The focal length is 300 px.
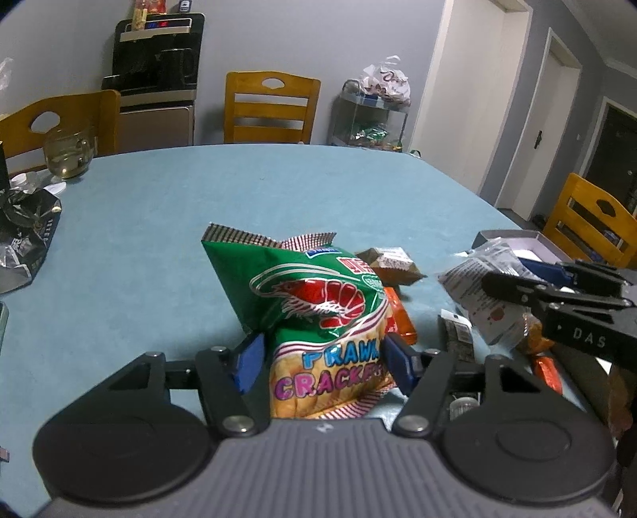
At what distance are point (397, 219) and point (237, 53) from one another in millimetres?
1236

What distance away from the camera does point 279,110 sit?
118.0 cm

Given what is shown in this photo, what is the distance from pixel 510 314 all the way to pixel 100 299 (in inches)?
12.70

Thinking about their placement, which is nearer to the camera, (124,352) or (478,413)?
(478,413)

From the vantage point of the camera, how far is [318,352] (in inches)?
4.95

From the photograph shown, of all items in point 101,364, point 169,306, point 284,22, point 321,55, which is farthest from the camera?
point 321,55

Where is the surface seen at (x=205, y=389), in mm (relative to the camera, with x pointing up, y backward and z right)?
(-36, -76, -34)

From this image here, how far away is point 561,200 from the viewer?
88.3 cm

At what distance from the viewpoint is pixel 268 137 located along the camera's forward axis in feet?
4.04

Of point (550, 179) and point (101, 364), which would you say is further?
point (550, 179)

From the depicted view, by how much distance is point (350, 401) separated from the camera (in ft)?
0.43

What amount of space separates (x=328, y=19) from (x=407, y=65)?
0.55 metres

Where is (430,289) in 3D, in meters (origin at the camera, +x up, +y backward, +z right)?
(-0.025, -0.287, 0.109)

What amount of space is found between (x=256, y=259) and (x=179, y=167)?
1.307 ft

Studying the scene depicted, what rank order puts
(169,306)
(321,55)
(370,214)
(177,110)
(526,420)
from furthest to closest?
(321,55) > (177,110) > (370,214) > (169,306) > (526,420)

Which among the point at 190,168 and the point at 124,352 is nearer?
the point at 124,352

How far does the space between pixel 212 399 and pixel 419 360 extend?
0.08 meters

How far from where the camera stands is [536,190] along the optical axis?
2.67 metres

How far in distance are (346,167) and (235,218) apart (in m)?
0.28

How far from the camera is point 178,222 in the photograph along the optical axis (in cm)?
30.6

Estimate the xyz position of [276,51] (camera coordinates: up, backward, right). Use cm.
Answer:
(101.4, -112.4, -22.1)

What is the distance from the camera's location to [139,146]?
0.85 metres

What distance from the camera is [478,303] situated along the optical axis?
0.20 m
